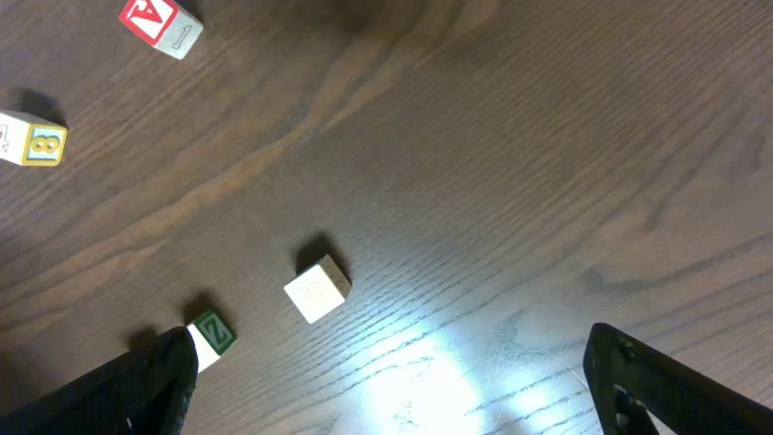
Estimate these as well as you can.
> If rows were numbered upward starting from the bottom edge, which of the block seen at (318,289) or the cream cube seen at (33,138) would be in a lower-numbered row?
The block
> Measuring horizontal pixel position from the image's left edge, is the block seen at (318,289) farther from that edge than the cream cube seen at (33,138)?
Yes
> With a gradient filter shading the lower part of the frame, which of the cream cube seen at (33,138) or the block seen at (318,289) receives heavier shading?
The block
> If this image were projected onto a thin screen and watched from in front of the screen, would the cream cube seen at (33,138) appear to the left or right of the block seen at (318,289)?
Left
